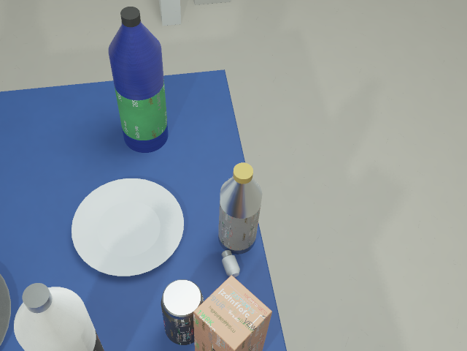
Estimate the distance between the camera and the plug near (230, 263).
(A) 1031 millimeters
(B) 674 millimeters
-> (A)
Estimate the distance between the camera and the jar near (180, 310).
(A) 608 millimeters
(B) 423 millimeters
(C) 876 millimeters
(D) 1261 millimeters
-> (C)
Estimate the distance between the camera and the point at (144, 262).
(A) 1496 millimeters
(B) 1040 millimeters
-> (B)
Estimate the distance between the camera and the bottle near (239, 210).
(A) 1408 millimeters
(B) 2099 millimeters
(C) 634 millimeters
(D) 944 millimeters
-> (D)
Estimate the distance between the camera and the point at (140, 74).
(A) 1785 millimeters
(B) 1001 millimeters
-> (B)
